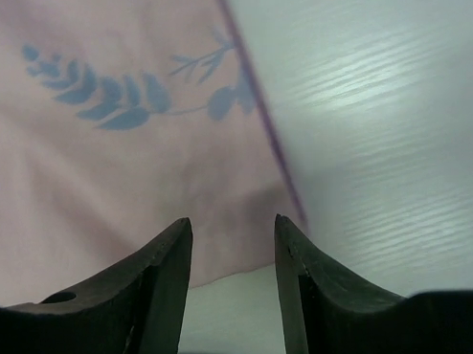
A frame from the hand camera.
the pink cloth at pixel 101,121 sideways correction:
6.4 centimetres left
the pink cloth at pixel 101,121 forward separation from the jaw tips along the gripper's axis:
5.7 centimetres
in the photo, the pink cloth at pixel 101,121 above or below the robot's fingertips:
above
